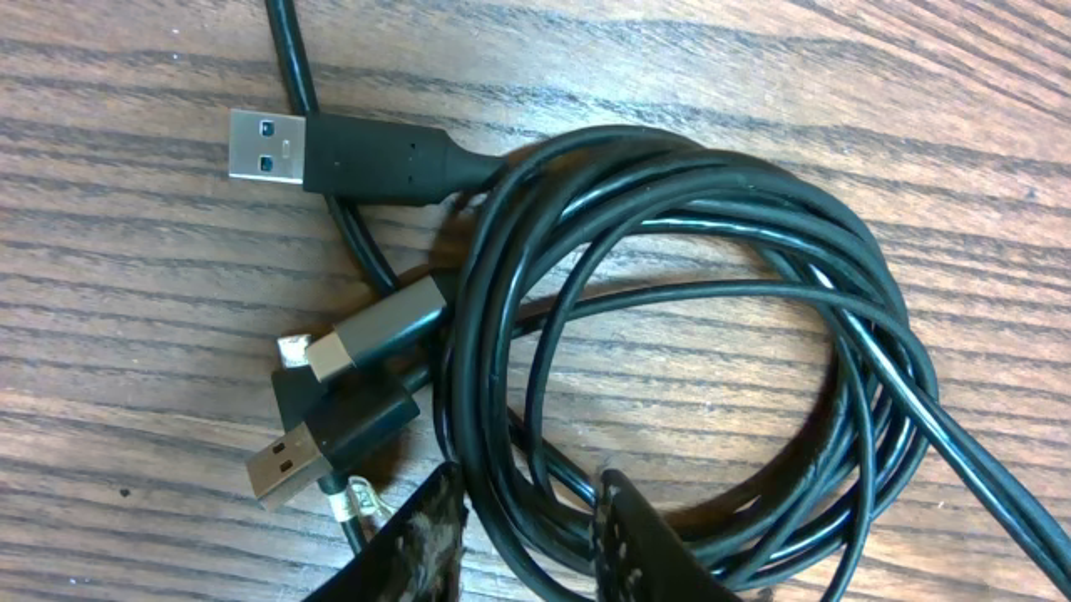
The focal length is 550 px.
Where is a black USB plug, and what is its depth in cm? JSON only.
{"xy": [362, 159], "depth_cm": 10.1}
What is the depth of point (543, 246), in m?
0.102
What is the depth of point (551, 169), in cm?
11.1
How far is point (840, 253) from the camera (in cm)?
11.8
